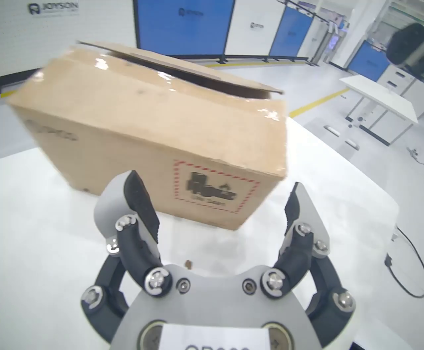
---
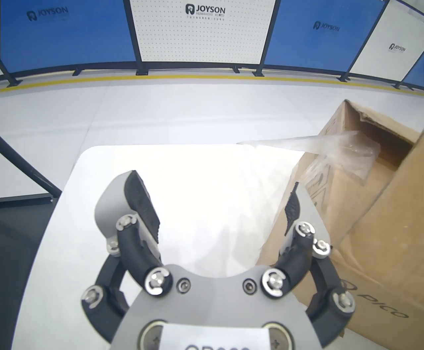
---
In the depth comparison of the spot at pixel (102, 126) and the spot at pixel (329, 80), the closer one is the spot at pixel (102, 126).
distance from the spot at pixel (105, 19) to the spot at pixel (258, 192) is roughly 212.0 cm
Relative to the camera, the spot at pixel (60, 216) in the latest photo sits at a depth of 24.5 cm.
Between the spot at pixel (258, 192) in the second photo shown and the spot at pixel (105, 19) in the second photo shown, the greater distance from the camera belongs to the spot at pixel (105, 19) in the second photo shown.
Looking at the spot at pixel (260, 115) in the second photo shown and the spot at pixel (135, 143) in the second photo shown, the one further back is the spot at pixel (260, 115) in the second photo shown.
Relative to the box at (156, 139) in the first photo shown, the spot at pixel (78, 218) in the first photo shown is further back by 9.0 cm.
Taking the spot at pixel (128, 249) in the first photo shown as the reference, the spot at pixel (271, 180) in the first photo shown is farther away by 8.9 cm.
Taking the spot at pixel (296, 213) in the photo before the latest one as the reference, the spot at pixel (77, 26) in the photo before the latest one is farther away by 126.0 cm.
